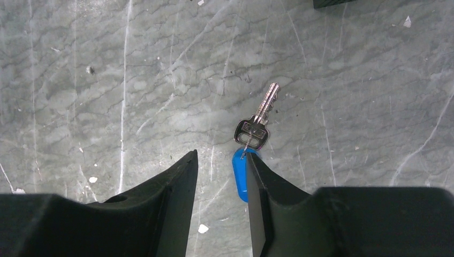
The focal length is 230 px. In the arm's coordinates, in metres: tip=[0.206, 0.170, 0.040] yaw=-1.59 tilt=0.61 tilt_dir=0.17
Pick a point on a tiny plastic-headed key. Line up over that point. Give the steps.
Tiny plastic-headed key: pixel (251, 132)
Where the gripper would land: (229, 140)
Offset right in the image ~ 0.017 m
Offset up in the image ~ 0.006 m
Image right, in the arm's axes = (cos(yaw), sin(yaw)) = (cos(-1.59), sin(-1.59)) = (-0.019, -1.000)
Image up, in the arm's axes = (-sin(yaw), cos(yaw)) = (1.000, -0.019)
Move = offset right * image right + offset up * image up = 0.017 * (-0.019, -1.000) + 0.006 * (1.000, -0.019) = (0.006, -0.017) m
Target = tip + move = (0.206, 0.170) + (0.006, -0.017) = (0.212, 0.153) m
Distance to move = sqrt(0.006**2 + (-0.017)**2) = 0.018 m
Already lined up (within 0.02 m)? 0.018 < 0.02, so yes
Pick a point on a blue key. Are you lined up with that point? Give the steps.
Blue key: pixel (239, 163)
Where the gripper would land: (229, 140)
Offset right in the image ~ 0.007 m
Offset up in the image ~ -0.018 m
Image right, in the arm's axes = (cos(yaw), sin(yaw)) = (cos(-1.59), sin(-1.59)) = (-0.019, -1.000)
Image up, in the arm's axes = (-sin(yaw), cos(yaw)) = (1.000, -0.019)
Move = offset right * image right + offset up * image up = 0.007 * (-0.019, -1.000) + (-0.018) * (1.000, -0.019) = (-0.018, -0.007) m
Target = tip + move = (0.206, 0.170) + (-0.018, -0.007) = (0.188, 0.163) m
Distance to move = sqrt((-0.018)**2 + (-0.007)**2) = 0.019 m
Lined up (within 0.02 m)? 0.019 < 0.02, so yes
